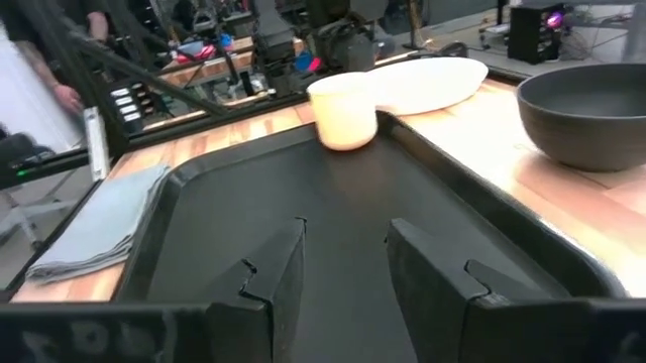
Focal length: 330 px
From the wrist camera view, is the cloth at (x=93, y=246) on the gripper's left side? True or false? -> true
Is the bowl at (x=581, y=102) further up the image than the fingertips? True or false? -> True.
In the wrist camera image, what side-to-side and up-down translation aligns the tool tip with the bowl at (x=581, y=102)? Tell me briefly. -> Just 28.2 cm right and 1.0 cm up.
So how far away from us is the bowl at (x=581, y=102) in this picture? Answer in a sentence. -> It's about 36.7 cm away.
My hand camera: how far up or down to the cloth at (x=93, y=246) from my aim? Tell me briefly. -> Just 16.3 cm down.
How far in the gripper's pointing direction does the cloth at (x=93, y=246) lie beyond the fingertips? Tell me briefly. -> Approx. 25.4 cm.
